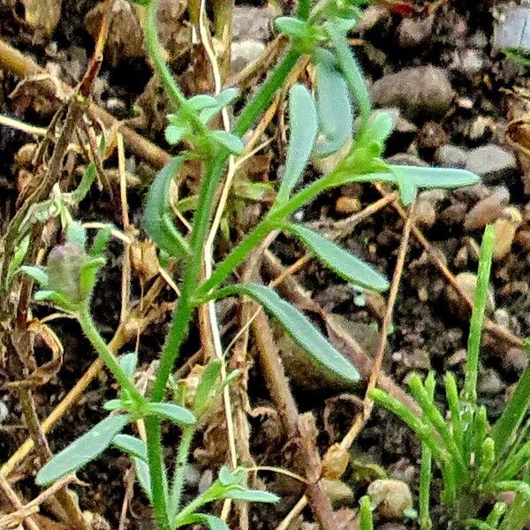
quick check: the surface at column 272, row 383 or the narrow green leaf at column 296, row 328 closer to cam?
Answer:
The narrow green leaf at column 296, row 328.
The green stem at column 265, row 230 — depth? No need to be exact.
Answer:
About 0.13 metres.
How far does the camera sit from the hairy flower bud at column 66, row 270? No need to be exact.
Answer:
About 0.13 metres.
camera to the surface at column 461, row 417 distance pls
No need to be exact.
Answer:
About 0.19 metres.
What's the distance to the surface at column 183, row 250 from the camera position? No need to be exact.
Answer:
About 0.14 metres.
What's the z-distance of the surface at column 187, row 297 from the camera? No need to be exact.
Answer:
About 0.13 metres.
